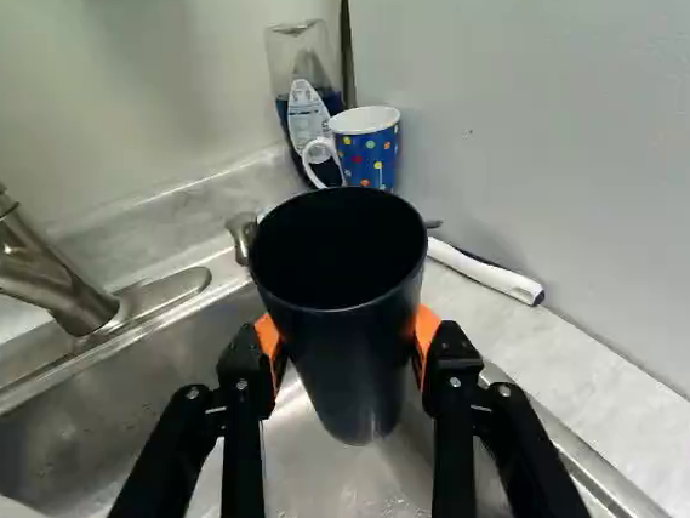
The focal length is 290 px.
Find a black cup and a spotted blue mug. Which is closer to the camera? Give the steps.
Black cup: at (336, 257), depth ≈ 17.3 cm
Spotted blue mug: at (363, 148), depth ≈ 33.1 cm
Comparison: 17.3 < 33.1
Closer: black cup
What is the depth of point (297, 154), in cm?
42.2
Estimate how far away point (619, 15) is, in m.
0.163
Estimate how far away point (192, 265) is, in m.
0.399
